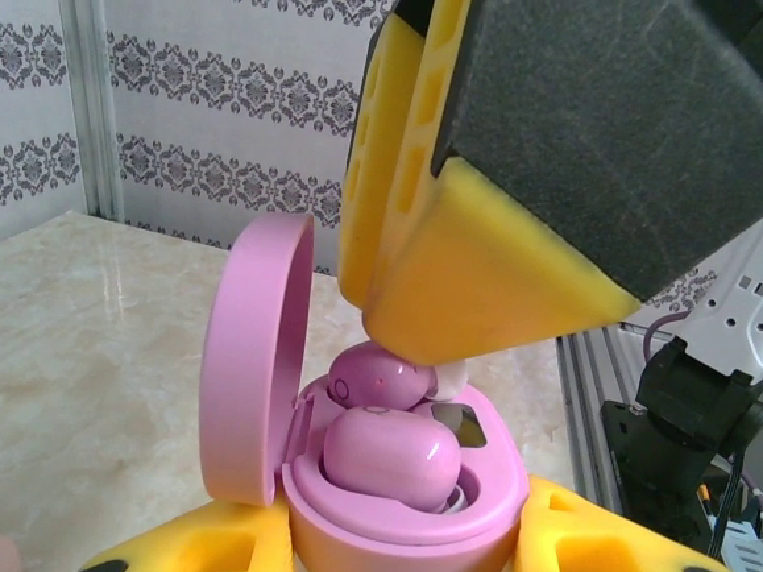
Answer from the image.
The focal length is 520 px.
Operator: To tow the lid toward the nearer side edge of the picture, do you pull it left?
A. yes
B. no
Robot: A
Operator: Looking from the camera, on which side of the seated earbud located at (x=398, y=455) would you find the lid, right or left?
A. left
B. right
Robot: A
